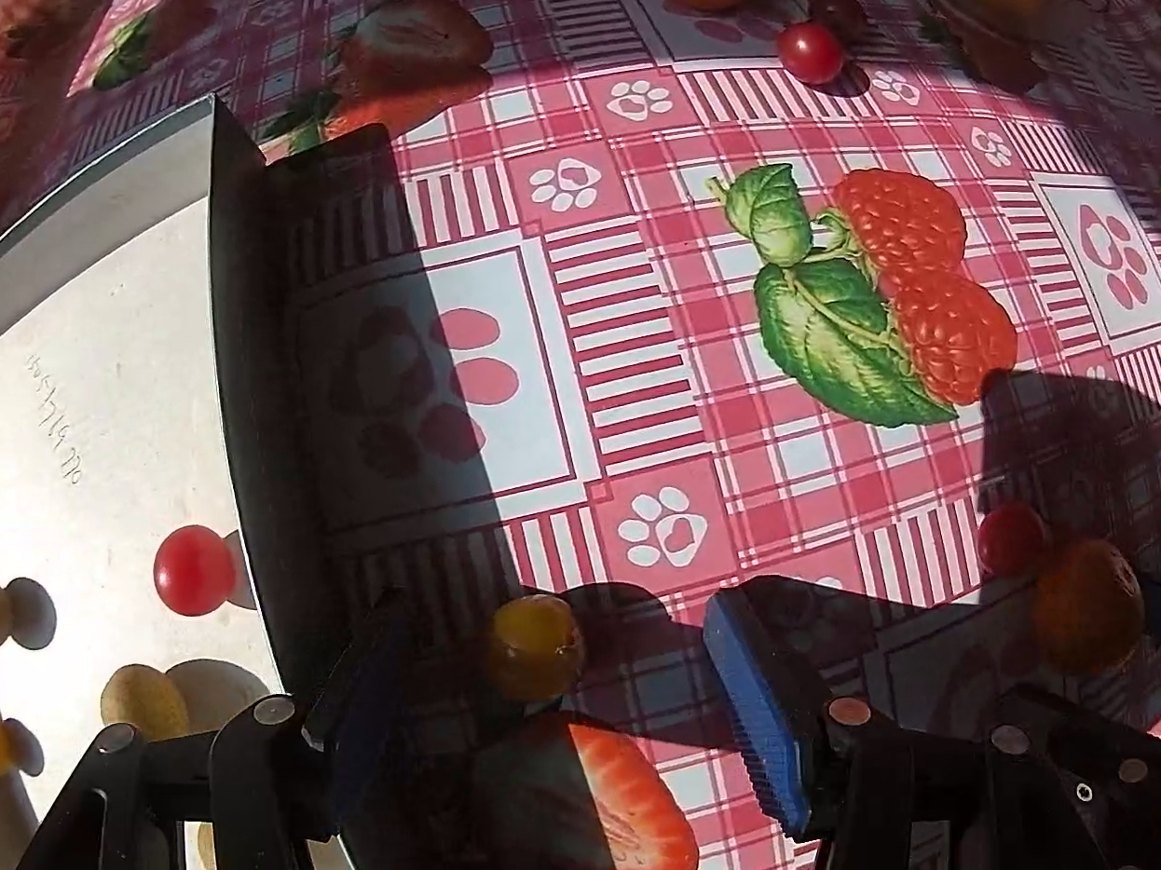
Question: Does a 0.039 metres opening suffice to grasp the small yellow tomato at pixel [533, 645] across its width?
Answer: Yes.

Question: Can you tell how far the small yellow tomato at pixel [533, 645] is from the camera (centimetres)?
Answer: 10.7 centimetres.

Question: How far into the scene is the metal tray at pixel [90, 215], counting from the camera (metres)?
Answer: 0.127 metres.

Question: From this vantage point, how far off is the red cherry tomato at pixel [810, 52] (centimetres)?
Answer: 13.5 centimetres.

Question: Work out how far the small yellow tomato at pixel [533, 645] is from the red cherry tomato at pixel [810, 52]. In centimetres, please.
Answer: 18.3 centimetres.

